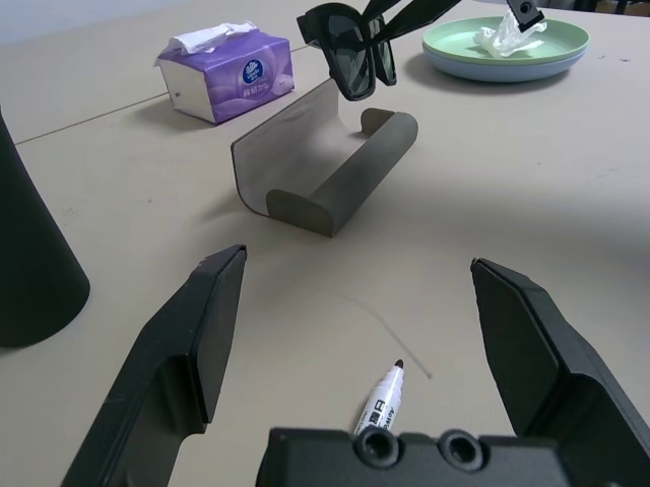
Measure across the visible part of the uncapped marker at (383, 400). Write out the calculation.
True size ≈ 1.4 cm
Edges: (371, 395), (399, 407)
Apparent size = √((399 − 371)² + (407 − 395)²) = 30 px
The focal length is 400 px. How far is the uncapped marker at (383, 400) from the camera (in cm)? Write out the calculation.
Depth = focal length × true size ÷ apparent size = 400 × 1.4 ÷ 30 = 18.7 cm
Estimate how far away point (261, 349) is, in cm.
22.4
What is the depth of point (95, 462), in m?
0.059
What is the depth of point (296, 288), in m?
0.255
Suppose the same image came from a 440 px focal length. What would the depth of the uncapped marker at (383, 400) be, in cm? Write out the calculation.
Depth = focal length × true size ÷ apparent size = 440 × 1.4 ÷ 30 = 20.5 cm
